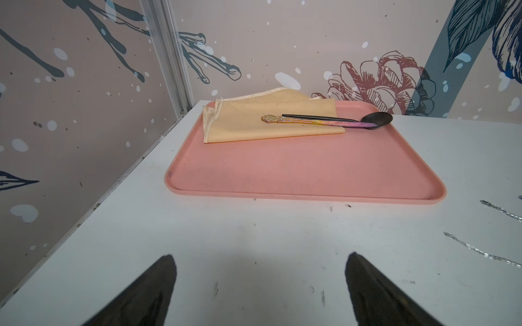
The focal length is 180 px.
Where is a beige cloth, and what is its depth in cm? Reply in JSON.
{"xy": [232, 121], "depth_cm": 36.4}
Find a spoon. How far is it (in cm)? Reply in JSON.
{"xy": [381, 119], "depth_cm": 35.3}
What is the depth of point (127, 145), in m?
0.349
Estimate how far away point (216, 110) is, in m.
0.399
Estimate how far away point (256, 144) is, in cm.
32.5
